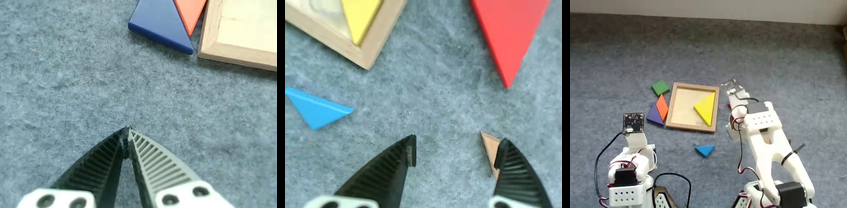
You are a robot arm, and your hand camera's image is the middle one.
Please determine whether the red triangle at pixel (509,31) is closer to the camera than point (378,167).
no
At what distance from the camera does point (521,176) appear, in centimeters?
Depth: 8.8 cm.
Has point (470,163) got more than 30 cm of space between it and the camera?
no
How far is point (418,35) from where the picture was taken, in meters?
About 0.130 m.
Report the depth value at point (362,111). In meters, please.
The depth is 0.150 m.
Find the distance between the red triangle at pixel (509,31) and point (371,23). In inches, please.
Around 3.3 in.
